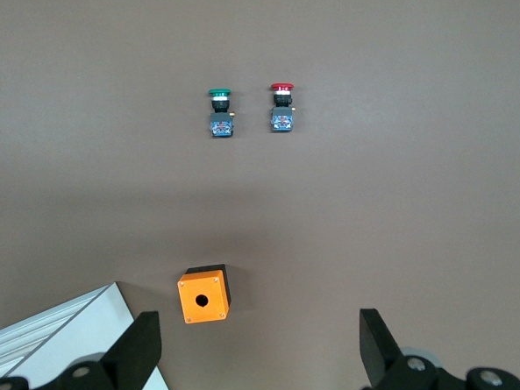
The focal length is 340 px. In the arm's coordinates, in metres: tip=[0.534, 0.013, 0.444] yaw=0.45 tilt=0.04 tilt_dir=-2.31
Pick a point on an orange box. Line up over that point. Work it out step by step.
Orange box: pixel (203, 287)
Going straight down, the gripper lands at: (283, 192)
Error right in the picture: about -0.135 m
Error up in the picture: about -0.153 m
Picture right, in the arm's axes = (cos(yaw), sin(yaw)) = (cos(0.45), sin(0.45)) = (0.900, 0.435)
Picture up, in the arm's axes = (-sin(yaw), cos(yaw)) = (-0.435, 0.900)
Move = error right * picture right + error up * picture up = -0.135 * (0.900, 0.435) + (-0.153) * (-0.435, 0.900) = (-0.055, -0.196) m
New position = tip + move = (0.534, 0.013) + (-0.055, -0.196) = (0.479, -0.183) m
Distance to move = sqrt((-0.055)^2 + (-0.196)^2) = 0.204 m
Lined up to begin with (within 0.02 m)? 0.204 >= 0.02, so no
